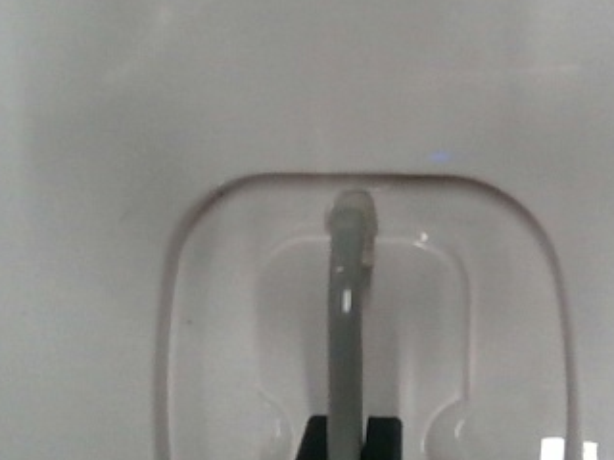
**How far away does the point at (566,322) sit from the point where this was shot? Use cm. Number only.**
15.3

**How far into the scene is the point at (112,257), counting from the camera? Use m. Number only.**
0.174

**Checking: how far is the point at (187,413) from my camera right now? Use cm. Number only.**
17.9

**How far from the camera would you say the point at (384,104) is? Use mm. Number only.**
155

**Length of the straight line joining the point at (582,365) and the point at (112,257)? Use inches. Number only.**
4.2

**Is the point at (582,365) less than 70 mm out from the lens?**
No.

